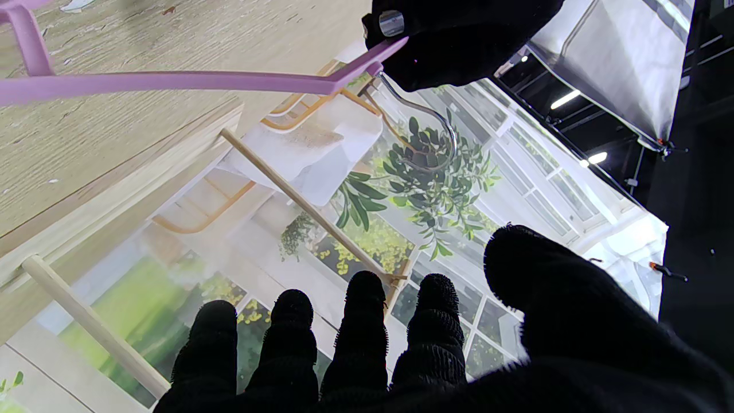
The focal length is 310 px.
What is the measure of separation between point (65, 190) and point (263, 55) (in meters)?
0.27

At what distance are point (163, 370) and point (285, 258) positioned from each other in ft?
0.85

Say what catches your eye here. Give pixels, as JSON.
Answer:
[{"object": "hanger", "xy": [172, 80]}]

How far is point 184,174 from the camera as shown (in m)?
0.47

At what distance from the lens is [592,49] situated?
54.59 inches

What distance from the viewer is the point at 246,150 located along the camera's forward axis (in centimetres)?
46.0

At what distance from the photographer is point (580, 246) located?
0.93 metres

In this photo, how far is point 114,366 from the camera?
479mm

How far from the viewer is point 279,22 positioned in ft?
1.27

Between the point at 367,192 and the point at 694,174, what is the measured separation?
11.924ft

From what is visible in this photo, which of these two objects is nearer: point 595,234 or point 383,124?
point 383,124

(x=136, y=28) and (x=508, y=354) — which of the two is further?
(x=508, y=354)

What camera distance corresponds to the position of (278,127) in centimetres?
70.7

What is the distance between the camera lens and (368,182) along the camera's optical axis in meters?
0.75

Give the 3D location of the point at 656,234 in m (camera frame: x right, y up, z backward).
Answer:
(1.016, -0.089, -1.042)

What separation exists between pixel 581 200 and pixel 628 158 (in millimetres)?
3394

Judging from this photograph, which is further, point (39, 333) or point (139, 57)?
point (39, 333)

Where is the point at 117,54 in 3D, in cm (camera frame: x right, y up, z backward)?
(-17.3, 11.2, -22.6)
